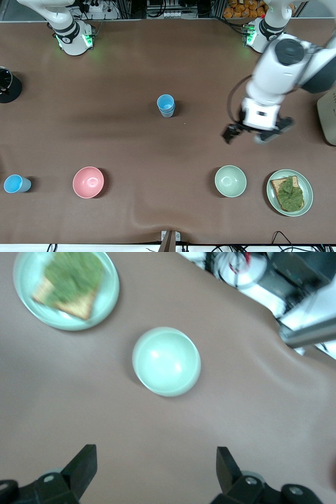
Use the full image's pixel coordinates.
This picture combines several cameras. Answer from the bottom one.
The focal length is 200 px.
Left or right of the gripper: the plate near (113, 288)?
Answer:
left
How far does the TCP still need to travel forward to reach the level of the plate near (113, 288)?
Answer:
20.1 centimetres more.
